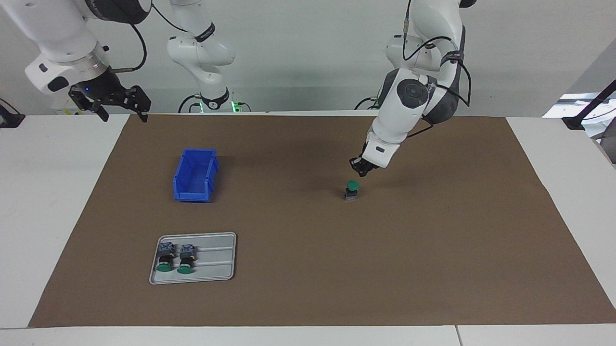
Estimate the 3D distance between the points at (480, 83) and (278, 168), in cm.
159.3
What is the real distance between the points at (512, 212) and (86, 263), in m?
1.348
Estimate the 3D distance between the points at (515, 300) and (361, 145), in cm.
67.8
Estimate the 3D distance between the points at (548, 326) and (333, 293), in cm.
58.1
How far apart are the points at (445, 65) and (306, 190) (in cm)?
56.1
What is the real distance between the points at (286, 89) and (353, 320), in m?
1.482
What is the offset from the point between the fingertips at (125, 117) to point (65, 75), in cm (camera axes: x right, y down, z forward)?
1.5, -3.8, -19.7
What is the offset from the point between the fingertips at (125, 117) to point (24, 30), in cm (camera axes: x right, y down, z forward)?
0.6, -8.6, -26.3
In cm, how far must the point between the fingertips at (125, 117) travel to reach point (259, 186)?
45.5
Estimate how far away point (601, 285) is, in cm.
86.5
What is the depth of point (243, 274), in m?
0.858
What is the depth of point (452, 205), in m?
0.997
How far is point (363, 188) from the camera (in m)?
1.037
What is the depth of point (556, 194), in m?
1.044
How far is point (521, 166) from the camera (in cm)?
110.5
